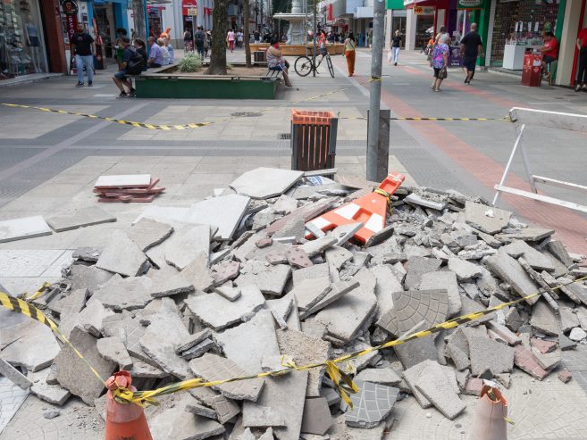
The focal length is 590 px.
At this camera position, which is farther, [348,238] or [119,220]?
[119,220]

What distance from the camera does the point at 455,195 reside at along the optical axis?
245 inches

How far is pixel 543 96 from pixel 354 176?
1289 cm

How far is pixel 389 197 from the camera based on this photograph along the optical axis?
6.03 meters

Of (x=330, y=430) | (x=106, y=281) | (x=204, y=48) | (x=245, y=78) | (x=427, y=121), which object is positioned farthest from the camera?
(x=204, y=48)

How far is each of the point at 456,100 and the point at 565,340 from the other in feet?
48.1

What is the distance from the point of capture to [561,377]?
375cm

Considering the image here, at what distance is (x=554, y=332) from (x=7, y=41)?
72.9 ft

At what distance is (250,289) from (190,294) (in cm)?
46

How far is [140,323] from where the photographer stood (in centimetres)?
385

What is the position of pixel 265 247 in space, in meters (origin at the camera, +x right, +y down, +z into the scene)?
(-0.23, 0.24, 5.12)

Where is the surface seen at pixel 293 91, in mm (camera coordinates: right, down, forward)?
(16, -4449, 20861)

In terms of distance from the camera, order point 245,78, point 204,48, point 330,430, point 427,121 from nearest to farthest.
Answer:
point 330,430 → point 427,121 → point 245,78 → point 204,48

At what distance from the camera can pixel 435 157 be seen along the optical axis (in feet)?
32.7

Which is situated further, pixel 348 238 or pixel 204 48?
pixel 204 48

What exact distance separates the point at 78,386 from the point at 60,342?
438mm

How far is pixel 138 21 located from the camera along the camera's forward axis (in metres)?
23.1

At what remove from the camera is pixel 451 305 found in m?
4.05

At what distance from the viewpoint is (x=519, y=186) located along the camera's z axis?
8.28 m

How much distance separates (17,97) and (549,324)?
57.0 feet

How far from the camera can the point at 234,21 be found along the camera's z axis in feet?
197

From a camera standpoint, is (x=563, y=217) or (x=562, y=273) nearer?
(x=562, y=273)

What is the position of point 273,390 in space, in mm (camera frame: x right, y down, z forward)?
(-107, 951, 3270)
